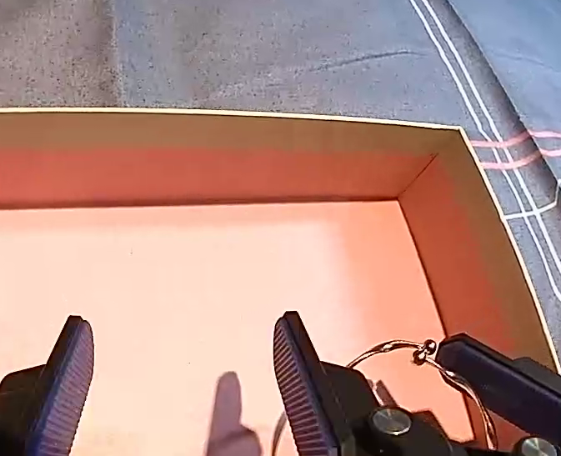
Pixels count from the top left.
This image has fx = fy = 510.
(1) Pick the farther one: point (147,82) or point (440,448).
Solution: point (147,82)
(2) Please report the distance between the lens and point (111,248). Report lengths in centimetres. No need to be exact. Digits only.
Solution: 16
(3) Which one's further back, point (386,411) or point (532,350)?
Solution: point (532,350)
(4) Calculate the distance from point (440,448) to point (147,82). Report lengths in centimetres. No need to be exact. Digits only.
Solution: 18
